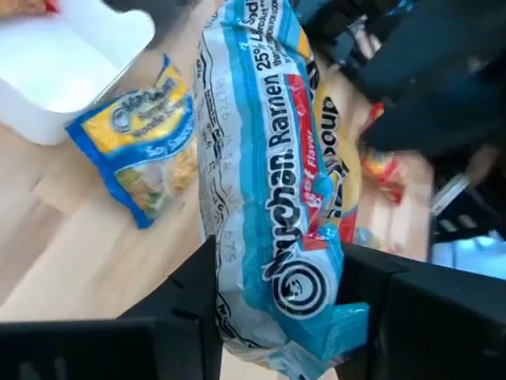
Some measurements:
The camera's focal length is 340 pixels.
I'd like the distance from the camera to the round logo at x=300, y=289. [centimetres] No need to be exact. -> about 7 cm
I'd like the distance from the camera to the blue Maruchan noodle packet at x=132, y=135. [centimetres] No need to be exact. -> about 30 cm
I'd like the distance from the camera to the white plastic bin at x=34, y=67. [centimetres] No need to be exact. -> about 31 cm
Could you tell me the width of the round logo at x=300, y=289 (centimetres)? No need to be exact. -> about 1 cm
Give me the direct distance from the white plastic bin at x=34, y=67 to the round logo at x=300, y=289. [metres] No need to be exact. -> about 0.34 m
